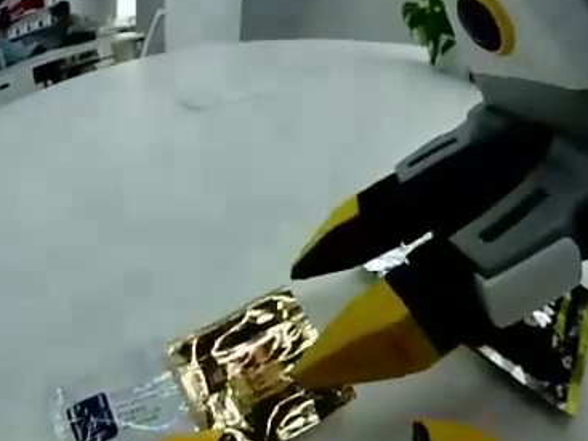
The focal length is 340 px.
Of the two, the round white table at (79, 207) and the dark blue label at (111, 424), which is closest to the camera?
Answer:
the dark blue label
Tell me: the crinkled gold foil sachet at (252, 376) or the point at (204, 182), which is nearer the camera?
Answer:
the crinkled gold foil sachet at (252, 376)
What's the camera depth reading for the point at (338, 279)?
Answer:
0.187 meters
